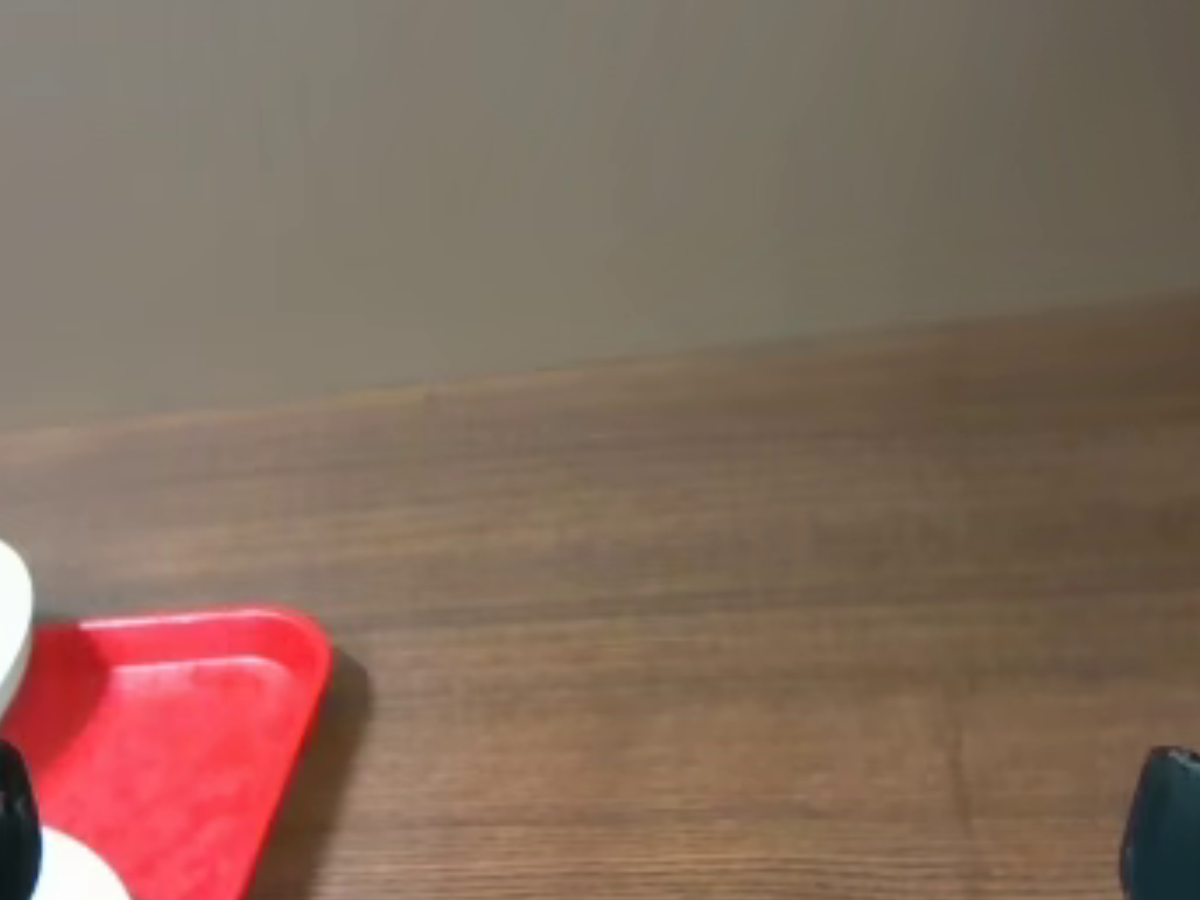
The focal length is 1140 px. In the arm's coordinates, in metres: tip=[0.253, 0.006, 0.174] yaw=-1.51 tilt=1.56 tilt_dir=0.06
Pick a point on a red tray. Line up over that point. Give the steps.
Red tray: at (159, 716)
Where the gripper would land: below the picture
Gap right in the picture ≈ -0.185 m
Gap up in the picture ≈ 0.248 m
Picture right, in the arm's axes = (cos(yaw), sin(yaw)) = (cos(-1.51), sin(-1.51)) = (0.061, -0.998)
Picture up, in the arm's axes = (-sin(yaw), cos(yaw)) = (0.998, 0.061)
Move = gap right × picture right + gap up × picture up = -0.185 × (0.061, -0.998) + 0.248 × (0.998, 0.061) = (0.236, 0.200) m
Goal = tip + move = (0.253, 0.006) + (0.236, 0.200) = (0.489, 0.206) m
Length of the move = √(0.236² + 0.200²) = 0.309 m
Lined up to begin with (within 0.02 m)? 0.309 ≥ 0.02, so no
